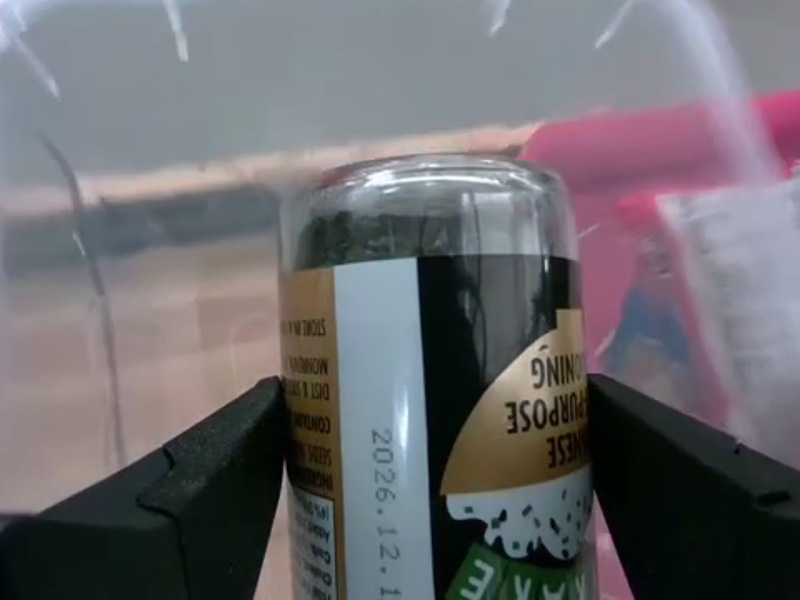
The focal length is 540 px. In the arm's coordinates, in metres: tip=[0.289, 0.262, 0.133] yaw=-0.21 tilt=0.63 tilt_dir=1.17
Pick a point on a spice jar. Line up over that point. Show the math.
Spice jar: at (424, 367)
Going straight down, the gripper lands at: (429, 399)
Offset right in the image ≈ -0.006 m
Offset up in the image ≈ 0.002 m
Image right, in the arm's axes = (cos(yaw), sin(yaw)) = (cos(-0.21), sin(-0.21)) = (0.978, -0.208)
Image up, in the arm's axes = (-sin(yaw), cos(yaw)) = (0.208, 0.978)
Move = offset right × image right + offset up × image up = -0.006 × (0.978, -0.208) + 0.002 × (0.208, 0.978) = (-0.005, 0.003) m
New position = tip + move = (0.289, 0.262) + (-0.005, 0.003) = (0.284, 0.265) m
Distance to move = √((-0.005)² + 0.003²) = 0.006 m
Lined up before moving (within 0.02 m)? 0.006 < 0.02, so yes
